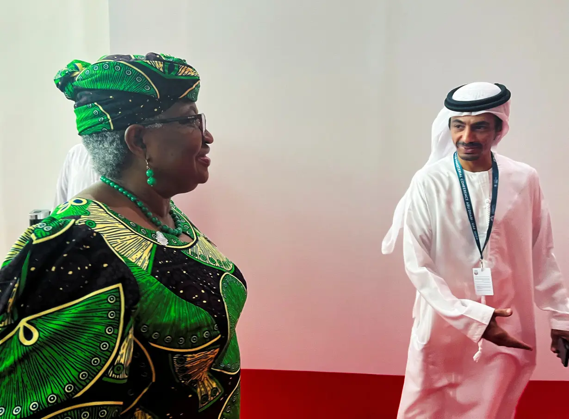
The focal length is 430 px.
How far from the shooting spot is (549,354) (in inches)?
104

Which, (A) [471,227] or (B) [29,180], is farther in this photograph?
(B) [29,180]

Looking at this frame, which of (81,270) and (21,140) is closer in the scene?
(81,270)

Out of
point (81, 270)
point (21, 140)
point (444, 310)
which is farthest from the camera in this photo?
point (21, 140)

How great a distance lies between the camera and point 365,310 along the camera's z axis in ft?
8.99

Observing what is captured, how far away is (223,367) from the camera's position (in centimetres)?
109

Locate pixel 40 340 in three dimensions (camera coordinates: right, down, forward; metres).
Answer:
(-0.42, 0.23, 0.74)

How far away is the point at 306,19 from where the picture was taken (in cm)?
264

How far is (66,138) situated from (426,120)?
89.2 inches

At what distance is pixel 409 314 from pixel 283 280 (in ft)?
2.73

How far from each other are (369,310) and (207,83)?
178 centimetres

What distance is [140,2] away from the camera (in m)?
2.65

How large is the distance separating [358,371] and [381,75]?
1898 millimetres

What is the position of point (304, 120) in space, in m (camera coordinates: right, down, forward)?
(0.12, -0.56, 2.70)

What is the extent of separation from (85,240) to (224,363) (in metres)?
0.49

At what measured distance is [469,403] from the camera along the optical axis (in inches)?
73.1

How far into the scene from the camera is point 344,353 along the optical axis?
2.77 meters

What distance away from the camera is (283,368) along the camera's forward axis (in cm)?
281

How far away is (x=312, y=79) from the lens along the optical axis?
2670 millimetres

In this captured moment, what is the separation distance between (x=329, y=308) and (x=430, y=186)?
48.0 inches

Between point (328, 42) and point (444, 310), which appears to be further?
point (328, 42)

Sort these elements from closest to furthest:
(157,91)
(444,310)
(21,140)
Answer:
(157,91) < (444,310) < (21,140)

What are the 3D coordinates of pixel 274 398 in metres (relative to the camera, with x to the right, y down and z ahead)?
(-0.07, 1.23, 2.77)
